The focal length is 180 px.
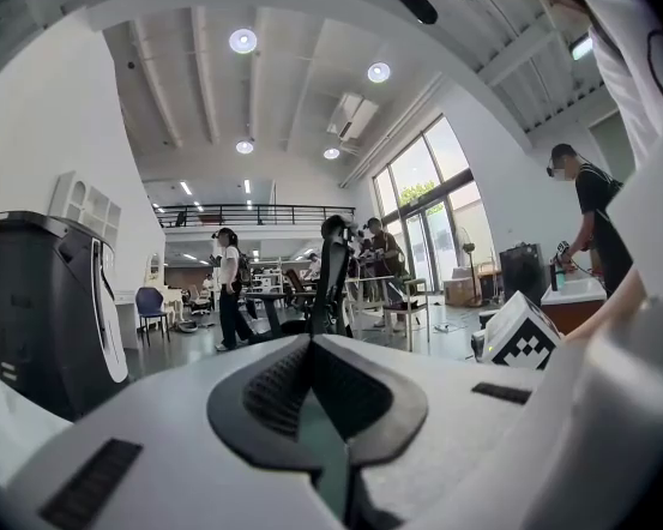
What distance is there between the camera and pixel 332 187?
7105 mm

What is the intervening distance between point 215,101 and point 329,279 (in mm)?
6681

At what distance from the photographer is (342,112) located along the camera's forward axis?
4141mm

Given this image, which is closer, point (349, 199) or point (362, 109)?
point (362, 109)

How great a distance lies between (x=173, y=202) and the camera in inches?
222.67

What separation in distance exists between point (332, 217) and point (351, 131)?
561.3 cm

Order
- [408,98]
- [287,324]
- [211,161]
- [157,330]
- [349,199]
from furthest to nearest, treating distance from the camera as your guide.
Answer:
[349,199]
[211,161]
[408,98]
[157,330]
[287,324]

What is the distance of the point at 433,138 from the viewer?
4072 mm

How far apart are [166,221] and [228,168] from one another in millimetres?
3050

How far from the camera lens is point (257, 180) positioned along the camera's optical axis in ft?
19.77

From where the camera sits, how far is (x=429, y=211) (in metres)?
4.82

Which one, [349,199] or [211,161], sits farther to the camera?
[349,199]

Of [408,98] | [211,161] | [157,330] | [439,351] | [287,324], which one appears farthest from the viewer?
[211,161]

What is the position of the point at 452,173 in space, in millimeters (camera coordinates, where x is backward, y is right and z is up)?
(-3830, 3117, 2231)

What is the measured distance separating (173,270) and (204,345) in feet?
17.89

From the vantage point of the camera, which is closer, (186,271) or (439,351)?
(439,351)

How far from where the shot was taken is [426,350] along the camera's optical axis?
165.9 centimetres

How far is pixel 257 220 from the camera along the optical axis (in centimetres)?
614.1

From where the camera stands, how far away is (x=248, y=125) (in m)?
4.83

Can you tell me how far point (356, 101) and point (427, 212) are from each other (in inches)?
146.67

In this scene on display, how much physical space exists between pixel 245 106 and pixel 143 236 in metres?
5.04

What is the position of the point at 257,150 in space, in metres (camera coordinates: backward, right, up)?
(-5.778, -2.808, 4.431)

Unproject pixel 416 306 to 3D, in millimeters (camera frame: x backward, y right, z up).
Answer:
(-1796, 881, -433)
